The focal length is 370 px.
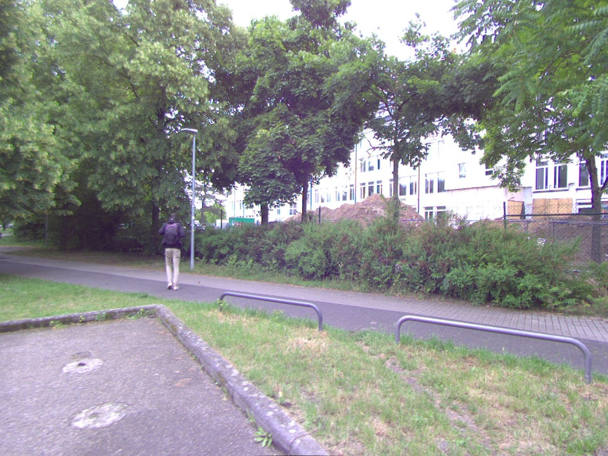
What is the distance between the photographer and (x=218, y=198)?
68.3 meters

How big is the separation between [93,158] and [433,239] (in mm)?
11777

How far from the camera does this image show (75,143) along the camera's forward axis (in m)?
13.0

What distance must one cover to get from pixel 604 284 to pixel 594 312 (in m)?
1.53

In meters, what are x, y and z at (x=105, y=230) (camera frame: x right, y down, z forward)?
(-12.01, 0.14, 22.51)

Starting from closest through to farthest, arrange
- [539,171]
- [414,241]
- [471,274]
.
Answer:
[471,274] < [414,241] < [539,171]

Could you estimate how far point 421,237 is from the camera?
8.93 metres

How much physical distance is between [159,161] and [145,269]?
188 inches

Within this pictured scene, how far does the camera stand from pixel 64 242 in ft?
77.2

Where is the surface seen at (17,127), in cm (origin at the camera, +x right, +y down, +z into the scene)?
(-752, -254, 979)

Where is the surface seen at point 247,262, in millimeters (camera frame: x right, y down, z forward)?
(-1746, 1034, 11632)

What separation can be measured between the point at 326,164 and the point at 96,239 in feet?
49.5

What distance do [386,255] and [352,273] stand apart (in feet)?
3.19

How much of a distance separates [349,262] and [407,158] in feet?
10.9

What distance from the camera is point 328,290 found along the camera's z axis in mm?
8736

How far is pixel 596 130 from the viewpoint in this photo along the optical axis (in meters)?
6.63

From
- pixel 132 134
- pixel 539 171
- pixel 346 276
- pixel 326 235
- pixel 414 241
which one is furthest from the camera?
pixel 539 171

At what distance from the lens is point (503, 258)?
7743 millimetres

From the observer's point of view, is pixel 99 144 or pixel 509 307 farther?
pixel 99 144

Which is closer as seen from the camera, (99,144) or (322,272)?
(322,272)

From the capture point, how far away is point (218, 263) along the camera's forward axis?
13214 mm

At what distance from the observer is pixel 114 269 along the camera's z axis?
11.8 meters

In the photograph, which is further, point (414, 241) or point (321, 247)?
point (321, 247)
